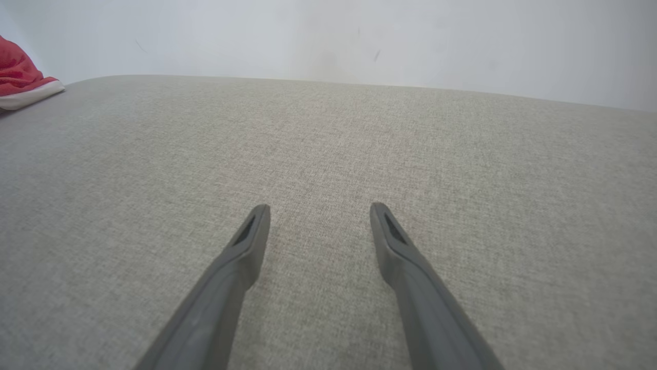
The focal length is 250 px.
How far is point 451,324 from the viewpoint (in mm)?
60

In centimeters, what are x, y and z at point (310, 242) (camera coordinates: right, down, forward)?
(-0.9, 1.7, 11.3)

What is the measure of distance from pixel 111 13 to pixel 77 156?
2.226ft

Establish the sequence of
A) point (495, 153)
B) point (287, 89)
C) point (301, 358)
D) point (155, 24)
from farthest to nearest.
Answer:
1. point (155, 24)
2. point (287, 89)
3. point (495, 153)
4. point (301, 358)

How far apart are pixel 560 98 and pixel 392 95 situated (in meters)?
0.34

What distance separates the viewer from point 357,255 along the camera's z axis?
0.11 m

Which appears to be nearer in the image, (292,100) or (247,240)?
(247,240)

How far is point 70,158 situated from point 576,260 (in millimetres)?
313

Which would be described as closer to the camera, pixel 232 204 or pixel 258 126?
pixel 232 204

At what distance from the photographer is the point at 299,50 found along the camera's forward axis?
0.48 m

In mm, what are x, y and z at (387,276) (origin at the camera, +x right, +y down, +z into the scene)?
(20, 25, 88)

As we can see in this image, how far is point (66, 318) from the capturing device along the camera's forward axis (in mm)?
95

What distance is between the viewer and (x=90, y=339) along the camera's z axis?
89 mm

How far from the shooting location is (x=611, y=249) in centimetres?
10.3

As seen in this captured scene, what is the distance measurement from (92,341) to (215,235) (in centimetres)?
5.9

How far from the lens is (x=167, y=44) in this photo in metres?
0.57

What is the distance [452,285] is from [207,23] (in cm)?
66.1

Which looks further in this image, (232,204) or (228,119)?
(228,119)

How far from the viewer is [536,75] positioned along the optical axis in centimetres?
38.2

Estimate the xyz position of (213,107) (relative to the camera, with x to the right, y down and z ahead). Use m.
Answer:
(-0.113, -0.095, 0.242)

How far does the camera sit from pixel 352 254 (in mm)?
108

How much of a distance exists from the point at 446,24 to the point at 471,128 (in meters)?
0.31

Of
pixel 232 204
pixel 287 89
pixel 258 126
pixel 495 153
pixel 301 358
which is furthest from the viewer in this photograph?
pixel 287 89
